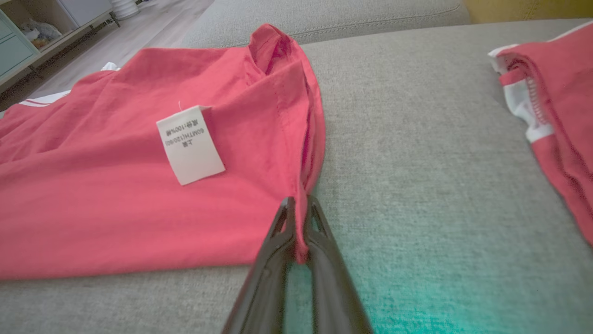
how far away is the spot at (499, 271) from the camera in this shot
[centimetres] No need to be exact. 8 centimetres
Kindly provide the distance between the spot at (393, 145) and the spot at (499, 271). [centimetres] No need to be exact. 7 centimetres
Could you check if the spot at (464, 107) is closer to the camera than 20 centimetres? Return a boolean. true
